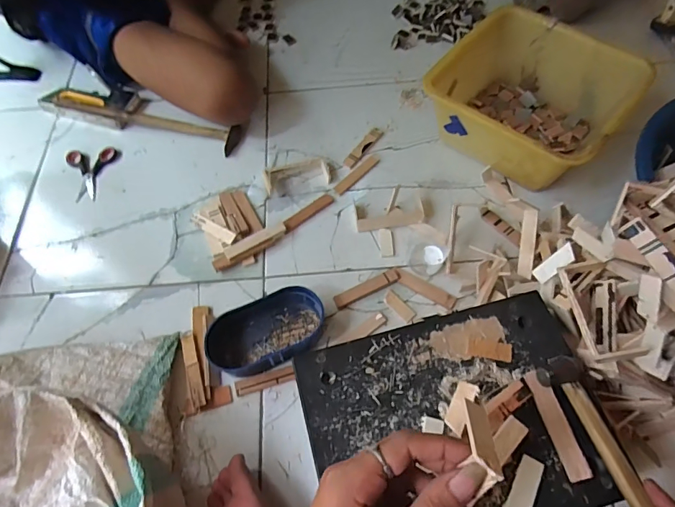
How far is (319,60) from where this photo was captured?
0.855m

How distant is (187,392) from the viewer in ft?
1.830

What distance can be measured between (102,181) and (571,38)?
31.53 inches

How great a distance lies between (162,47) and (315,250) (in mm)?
403

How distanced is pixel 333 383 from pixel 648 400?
1.154 ft

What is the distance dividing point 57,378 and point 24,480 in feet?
0.502

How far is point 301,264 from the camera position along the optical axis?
65.4 centimetres

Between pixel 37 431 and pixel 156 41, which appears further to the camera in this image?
pixel 156 41

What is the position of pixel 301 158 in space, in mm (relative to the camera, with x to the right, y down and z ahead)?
(-62, -164, 753)

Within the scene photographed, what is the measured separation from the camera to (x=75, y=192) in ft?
2.363

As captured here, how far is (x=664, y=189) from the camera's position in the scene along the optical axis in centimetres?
42.3

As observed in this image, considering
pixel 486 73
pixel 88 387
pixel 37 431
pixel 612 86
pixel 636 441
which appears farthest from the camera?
pixel 486 73

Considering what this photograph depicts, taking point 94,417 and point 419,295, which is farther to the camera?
point 419,295

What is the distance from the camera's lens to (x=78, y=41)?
799 mm

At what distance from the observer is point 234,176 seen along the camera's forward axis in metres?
0.735

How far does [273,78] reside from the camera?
84.5 centimetres

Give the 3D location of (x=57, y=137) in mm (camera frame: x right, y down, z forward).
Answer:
(-503, -209, 786)

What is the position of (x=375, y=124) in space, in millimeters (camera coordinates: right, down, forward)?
(68, -227, 774)

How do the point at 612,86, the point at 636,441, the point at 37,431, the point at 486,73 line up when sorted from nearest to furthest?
the point at 37,431 < the point at 636,441 < the point at 612,86 < the point at 486,73

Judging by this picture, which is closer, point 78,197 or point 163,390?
point 163,390

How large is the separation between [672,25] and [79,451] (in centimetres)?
113.7

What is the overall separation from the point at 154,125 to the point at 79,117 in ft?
0.470

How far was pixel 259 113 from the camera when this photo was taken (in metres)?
0.797
